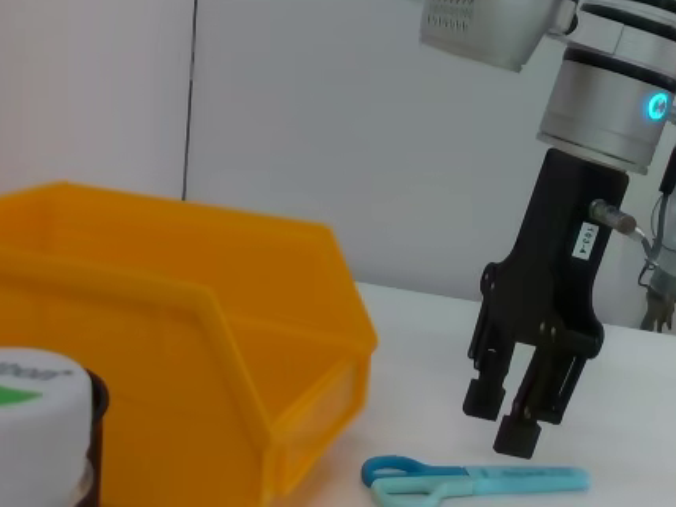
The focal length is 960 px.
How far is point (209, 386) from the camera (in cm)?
41.5
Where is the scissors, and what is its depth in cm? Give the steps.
Location: (397, 479)
Opposite edges: (364, 481), (588, 481)
Apparent span = 588 - 364 = 224 px
True span ≈ 12.0 cm
Distance from the camera = focal length · true span / apparent span = 960 · 12.0 / 224 = 51.4 cm
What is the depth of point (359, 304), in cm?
53.5
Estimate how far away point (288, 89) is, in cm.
86.8
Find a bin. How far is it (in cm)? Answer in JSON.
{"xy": [221, 324], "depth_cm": 40.5}
